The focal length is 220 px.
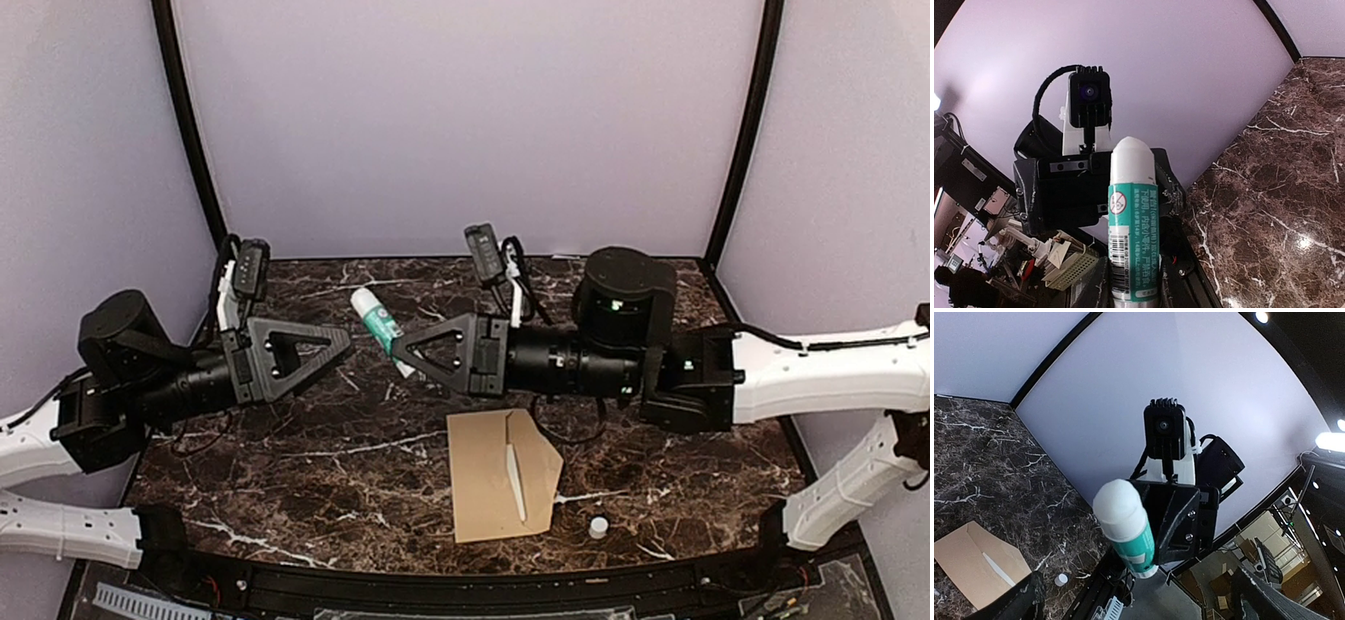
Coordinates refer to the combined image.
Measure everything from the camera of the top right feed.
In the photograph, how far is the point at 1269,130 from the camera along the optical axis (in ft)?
1.731

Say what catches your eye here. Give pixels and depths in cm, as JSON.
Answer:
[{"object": "white glue stick", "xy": [1133, 224], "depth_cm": 8.8}]

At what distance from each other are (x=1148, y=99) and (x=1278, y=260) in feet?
1.665

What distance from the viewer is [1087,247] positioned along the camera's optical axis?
0.743m

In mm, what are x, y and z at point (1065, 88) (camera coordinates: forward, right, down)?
(556, -184, -178)

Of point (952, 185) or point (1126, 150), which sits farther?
point (952, 185)

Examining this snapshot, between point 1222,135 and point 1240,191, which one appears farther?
point 1222,135

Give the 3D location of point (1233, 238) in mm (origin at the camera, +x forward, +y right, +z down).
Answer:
(418, 215, 181)

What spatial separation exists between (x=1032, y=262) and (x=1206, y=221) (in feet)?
8.624

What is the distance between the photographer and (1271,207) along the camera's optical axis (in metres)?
0.388

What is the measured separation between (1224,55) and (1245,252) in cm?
55.5

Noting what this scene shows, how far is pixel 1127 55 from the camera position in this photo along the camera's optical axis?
1.845 ft

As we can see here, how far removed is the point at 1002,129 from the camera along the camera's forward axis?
1.885 ft

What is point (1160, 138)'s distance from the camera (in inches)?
25.59

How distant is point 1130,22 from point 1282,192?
567 millimetres

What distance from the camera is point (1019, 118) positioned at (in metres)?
0.573

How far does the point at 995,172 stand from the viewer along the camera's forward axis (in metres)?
0.598

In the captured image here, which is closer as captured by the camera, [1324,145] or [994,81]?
[1324,145]
